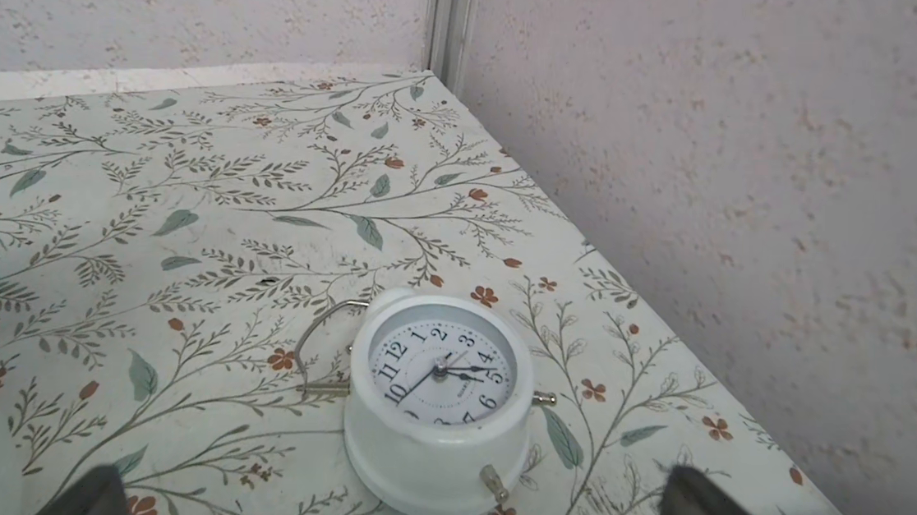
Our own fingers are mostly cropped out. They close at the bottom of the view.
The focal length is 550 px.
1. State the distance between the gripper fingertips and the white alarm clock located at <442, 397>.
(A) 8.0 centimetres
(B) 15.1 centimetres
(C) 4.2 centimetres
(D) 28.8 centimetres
B
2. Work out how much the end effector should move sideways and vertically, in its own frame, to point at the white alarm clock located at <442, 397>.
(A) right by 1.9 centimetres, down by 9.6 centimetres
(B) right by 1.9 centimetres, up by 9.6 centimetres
A
